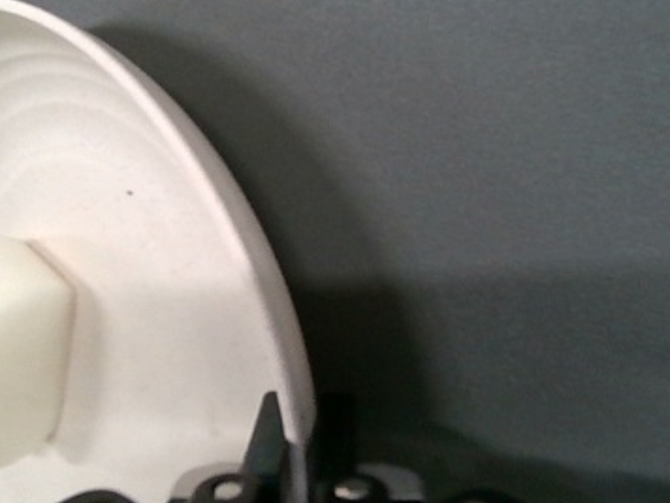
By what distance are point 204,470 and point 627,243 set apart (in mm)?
119

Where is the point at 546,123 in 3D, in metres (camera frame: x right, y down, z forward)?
(0.038, -0.023, 0.129)

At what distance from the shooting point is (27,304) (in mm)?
193

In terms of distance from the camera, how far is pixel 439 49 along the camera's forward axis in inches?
5.39

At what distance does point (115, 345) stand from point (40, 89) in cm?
7.1

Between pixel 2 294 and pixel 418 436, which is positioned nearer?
pixel 418 436

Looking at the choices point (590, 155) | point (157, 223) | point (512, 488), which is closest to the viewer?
point (590, 155)

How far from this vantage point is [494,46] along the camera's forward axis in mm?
131

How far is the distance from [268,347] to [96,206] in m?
0.08

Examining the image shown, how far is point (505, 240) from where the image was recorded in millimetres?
139

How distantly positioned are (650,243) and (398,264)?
0.05 m

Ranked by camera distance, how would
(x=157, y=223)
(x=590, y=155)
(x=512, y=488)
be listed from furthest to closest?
1. (x=157, y=223)
2. (x=512, y=488)
3. (x=590, y=155)

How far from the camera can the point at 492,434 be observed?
150 mm

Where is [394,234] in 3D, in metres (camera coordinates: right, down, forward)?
(0.012, -0.004, 0.152)

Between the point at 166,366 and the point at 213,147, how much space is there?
0.06 m

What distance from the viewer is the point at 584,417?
0.14 meters

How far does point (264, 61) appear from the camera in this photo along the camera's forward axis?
161mm

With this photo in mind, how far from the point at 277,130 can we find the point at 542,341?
2.85 inches

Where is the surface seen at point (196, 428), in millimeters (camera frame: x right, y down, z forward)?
(-35, 45, 189)

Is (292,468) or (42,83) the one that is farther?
(42,83)

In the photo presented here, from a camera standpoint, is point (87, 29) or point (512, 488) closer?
point (512, 488)

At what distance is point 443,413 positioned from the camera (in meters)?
0.15

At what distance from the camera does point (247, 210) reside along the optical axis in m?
0.16
